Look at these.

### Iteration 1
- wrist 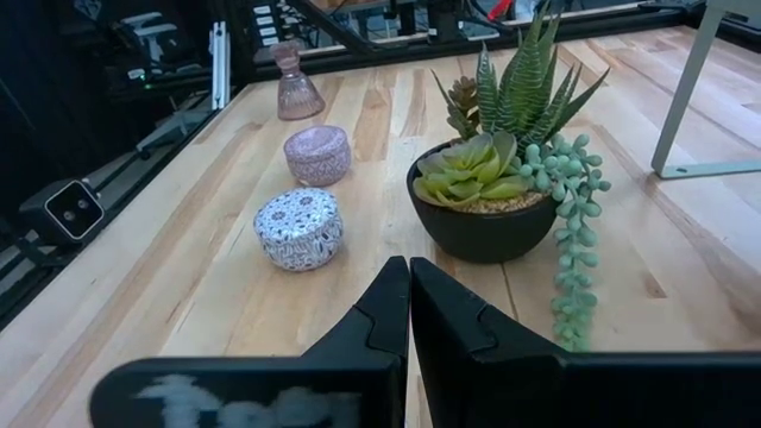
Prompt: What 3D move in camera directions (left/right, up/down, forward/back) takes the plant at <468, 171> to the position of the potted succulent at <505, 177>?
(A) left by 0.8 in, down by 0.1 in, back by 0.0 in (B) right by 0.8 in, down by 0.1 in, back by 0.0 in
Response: B


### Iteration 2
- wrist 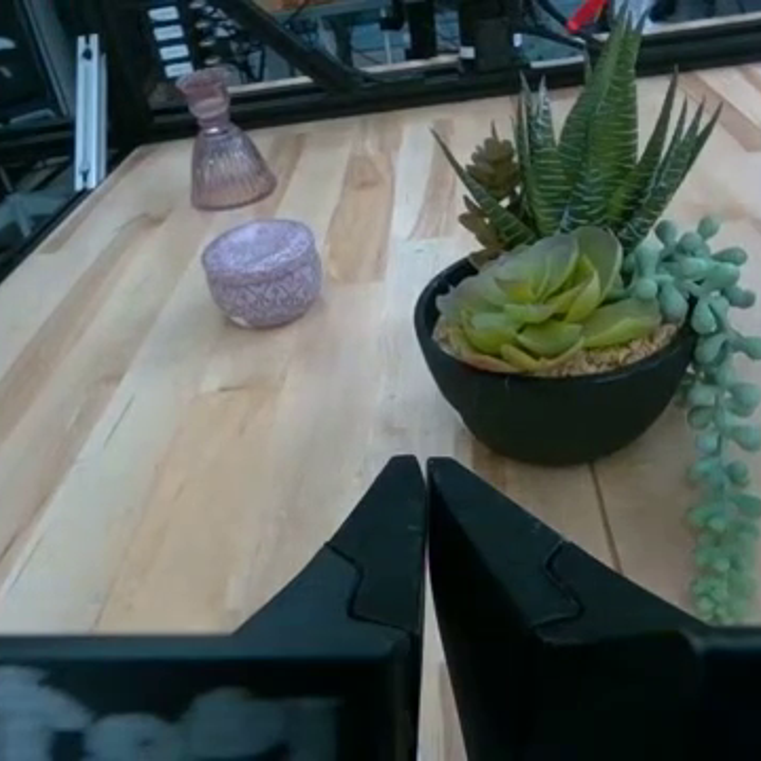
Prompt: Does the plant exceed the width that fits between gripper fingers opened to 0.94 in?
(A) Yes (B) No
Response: A

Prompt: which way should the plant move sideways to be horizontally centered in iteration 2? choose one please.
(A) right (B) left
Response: B

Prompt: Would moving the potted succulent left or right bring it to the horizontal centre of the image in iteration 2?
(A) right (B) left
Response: B

